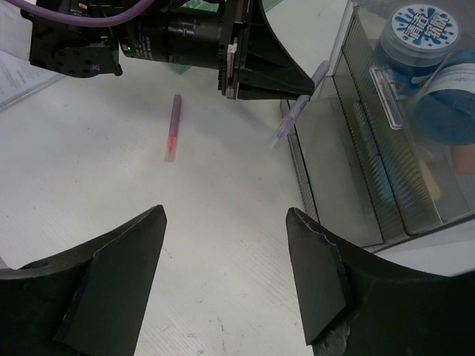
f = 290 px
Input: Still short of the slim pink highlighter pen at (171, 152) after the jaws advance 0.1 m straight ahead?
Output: yes
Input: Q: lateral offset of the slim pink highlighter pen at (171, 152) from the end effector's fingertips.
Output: 9 cm left
